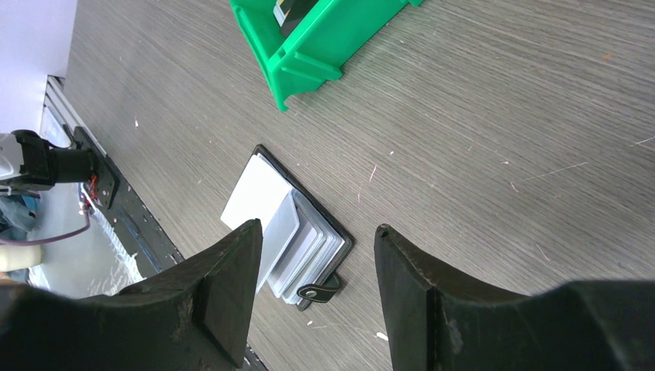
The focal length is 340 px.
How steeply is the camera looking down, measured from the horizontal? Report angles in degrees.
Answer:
55 deg.
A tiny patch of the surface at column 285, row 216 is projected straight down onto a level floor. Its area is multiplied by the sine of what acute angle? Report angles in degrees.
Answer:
59 deg.
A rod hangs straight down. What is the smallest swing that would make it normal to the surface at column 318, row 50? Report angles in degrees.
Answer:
82 deg.
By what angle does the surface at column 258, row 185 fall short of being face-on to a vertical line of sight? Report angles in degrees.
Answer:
5 deg.
